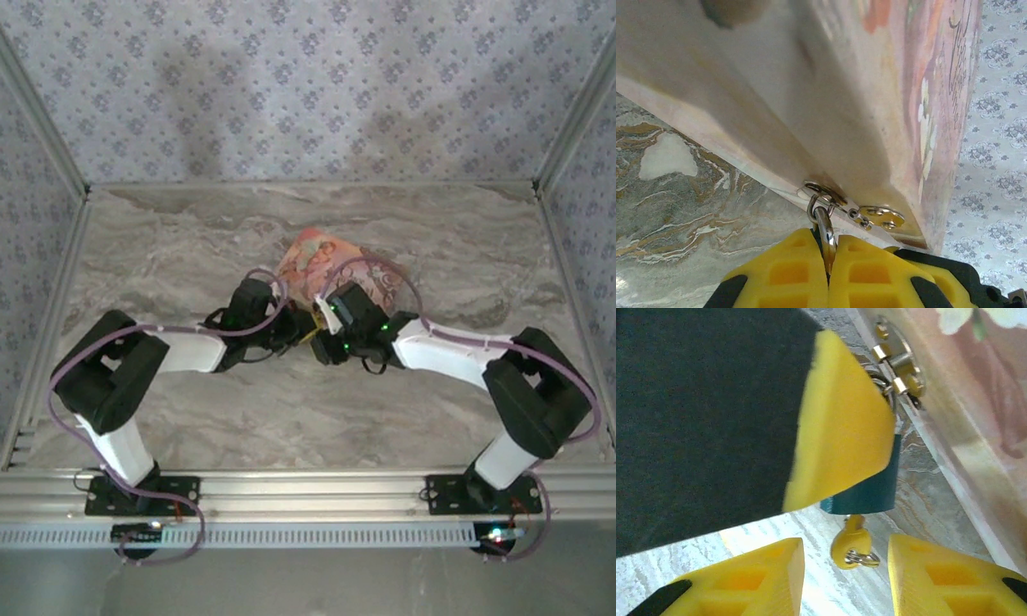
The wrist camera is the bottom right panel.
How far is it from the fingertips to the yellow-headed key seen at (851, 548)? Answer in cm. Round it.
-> 2 cm
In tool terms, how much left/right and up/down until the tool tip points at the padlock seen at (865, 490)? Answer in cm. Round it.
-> right by 1 cm / up by 2 cm
